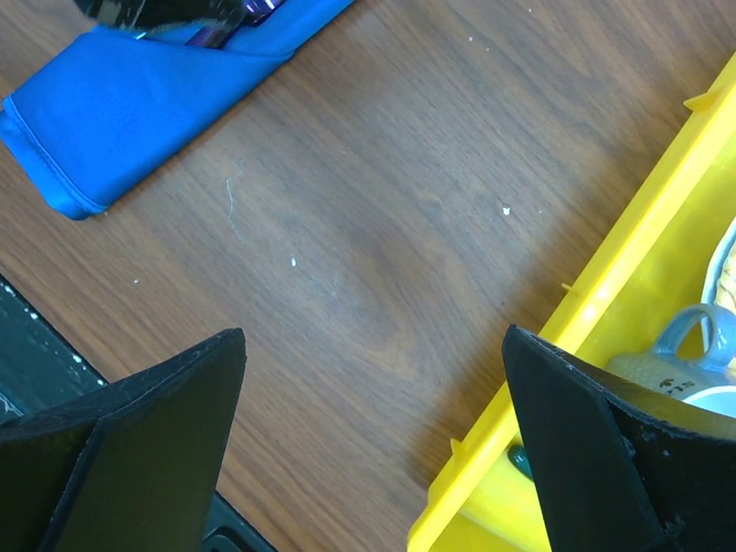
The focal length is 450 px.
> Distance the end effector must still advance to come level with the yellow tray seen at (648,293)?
About 0.095 m.
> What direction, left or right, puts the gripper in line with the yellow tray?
Looks like right.
